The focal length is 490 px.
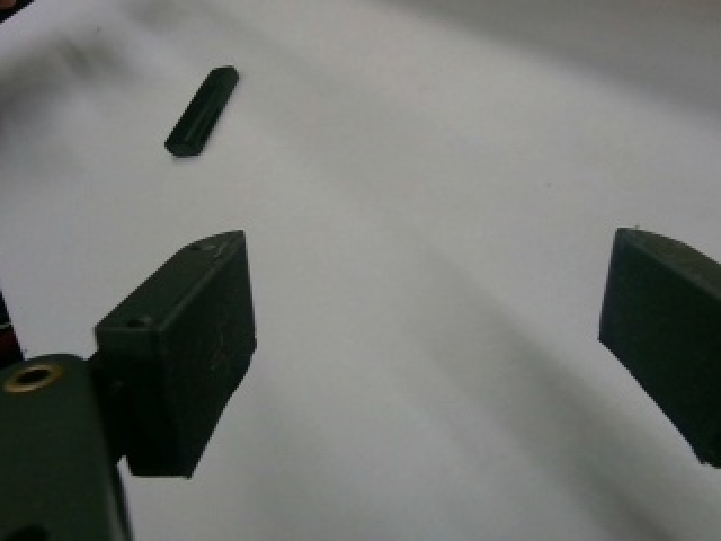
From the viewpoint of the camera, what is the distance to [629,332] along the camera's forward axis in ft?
0.298

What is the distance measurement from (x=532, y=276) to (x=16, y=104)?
15.38 inches

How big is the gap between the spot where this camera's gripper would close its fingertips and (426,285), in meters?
0.047

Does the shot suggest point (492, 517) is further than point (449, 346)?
No

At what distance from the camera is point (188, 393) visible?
0.074m

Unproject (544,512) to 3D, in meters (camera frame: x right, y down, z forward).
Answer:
(0.043, 0.057, 0.111)

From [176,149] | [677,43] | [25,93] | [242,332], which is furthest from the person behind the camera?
[25,93]

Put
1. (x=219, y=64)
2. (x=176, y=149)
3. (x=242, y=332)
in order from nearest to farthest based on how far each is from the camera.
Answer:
(x=242, y=332) < (x=176, y=149) < (x=219, y=64)

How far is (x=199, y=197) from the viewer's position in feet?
0.757

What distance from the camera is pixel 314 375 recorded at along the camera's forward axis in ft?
0.512

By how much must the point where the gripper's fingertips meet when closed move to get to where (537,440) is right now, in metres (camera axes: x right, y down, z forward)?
(0.028, 0.036, 0.009)

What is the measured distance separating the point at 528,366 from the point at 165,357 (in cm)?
9.7

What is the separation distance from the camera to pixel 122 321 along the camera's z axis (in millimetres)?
69

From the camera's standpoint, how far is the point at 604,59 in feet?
0.596

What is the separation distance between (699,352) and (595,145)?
10.8cm

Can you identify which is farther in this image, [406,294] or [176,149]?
[176,149]

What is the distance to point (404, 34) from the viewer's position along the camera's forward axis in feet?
0.787

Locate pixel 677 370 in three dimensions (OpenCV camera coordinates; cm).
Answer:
(5.3, 1.7, 7.8)

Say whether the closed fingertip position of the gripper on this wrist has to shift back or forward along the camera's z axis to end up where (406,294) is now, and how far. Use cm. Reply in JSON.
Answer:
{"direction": "forward", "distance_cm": 4.7}

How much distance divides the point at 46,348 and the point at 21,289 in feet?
0.159

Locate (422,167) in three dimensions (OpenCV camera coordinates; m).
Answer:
(0.024, -0.039, 0.187)

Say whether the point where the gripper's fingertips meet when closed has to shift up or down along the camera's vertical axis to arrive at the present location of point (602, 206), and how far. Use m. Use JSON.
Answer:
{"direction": "up", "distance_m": 0.027}

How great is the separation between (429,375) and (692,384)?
75 mm

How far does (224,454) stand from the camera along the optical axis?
0.153m

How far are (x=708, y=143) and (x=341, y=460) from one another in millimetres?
148

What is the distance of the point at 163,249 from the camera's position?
0.220m

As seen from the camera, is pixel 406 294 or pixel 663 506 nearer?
pixel 663 506
